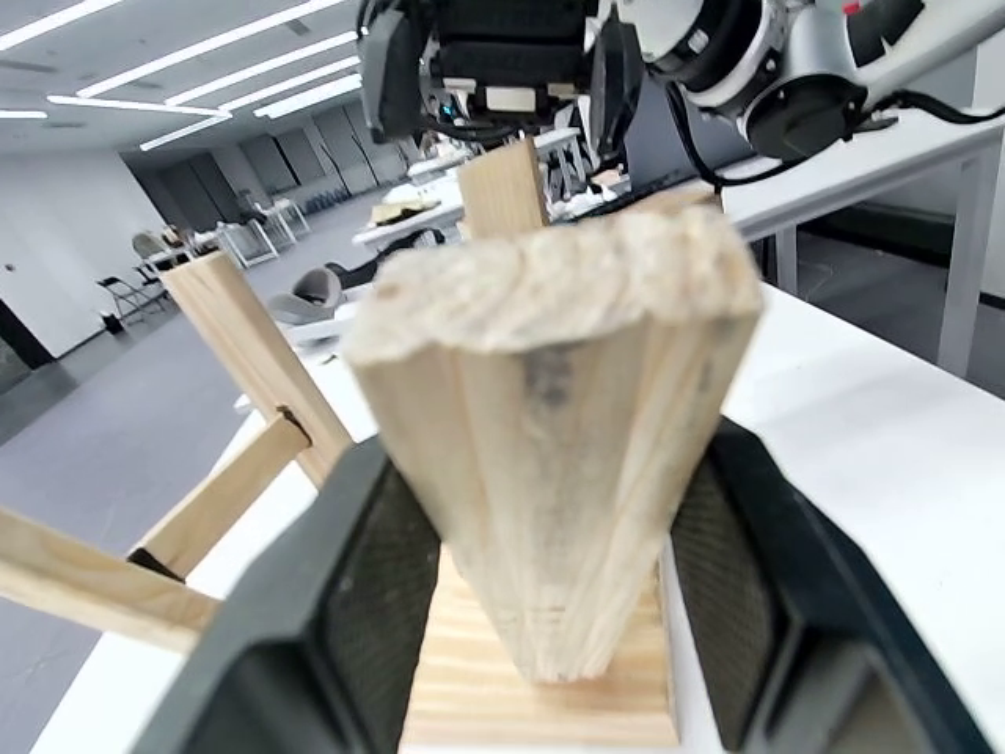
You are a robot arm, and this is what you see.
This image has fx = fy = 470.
Work out which of the wooden strip at (204, 517) and the leg at (979, 204) is closer to the camera. wooden strip
I'd like to know the width of the wooden strip at (204, 517). Answer in cm. 2.2
How far is the leg at (979, 204) away from the wooden strip at (204, 517)? Answer in cm. 110.6
